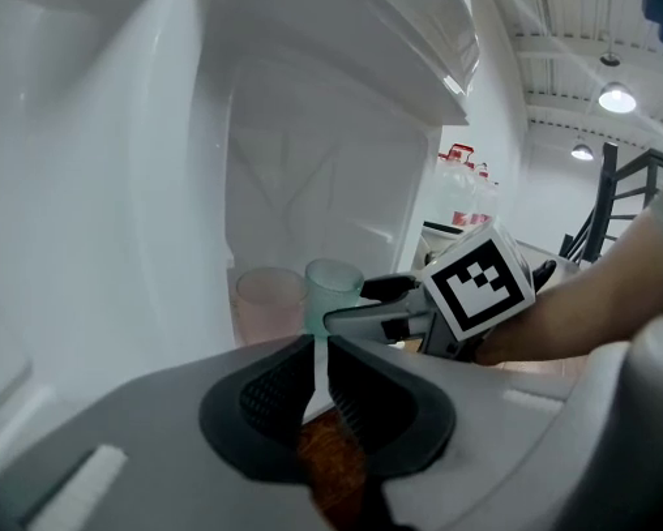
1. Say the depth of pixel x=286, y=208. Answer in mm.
Looks like 296 millimetres.
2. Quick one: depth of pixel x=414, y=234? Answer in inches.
About 10.6 inches.
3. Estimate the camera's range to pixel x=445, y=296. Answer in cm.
Maybe 13.8 centimetres.
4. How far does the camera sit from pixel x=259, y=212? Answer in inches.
Looks like 10.6 inches.
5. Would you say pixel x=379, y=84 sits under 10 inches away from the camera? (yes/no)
yes
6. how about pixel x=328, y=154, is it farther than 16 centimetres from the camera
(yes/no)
yes
